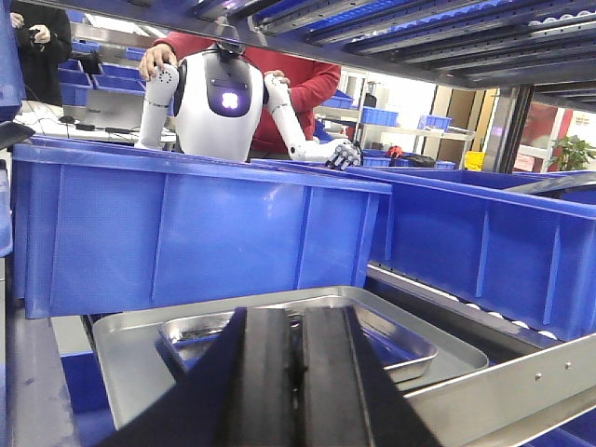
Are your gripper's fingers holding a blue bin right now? No, they aren't.
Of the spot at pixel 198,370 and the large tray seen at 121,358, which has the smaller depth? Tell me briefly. Looks like the spot at pixel 198,370.
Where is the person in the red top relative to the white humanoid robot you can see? The person in the red top is standing right behind the white humanoid robot.
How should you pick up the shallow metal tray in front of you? Grip it by the rim and keep it level.
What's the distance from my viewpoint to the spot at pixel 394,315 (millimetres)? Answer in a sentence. That's 609 millimetres.
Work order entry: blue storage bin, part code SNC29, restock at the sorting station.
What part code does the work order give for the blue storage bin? The part code for the blue storage bin is SNC29.
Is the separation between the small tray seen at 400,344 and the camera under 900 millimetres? yes
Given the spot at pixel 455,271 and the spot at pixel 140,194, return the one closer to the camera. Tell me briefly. The spot at pixel 140,194, I think.
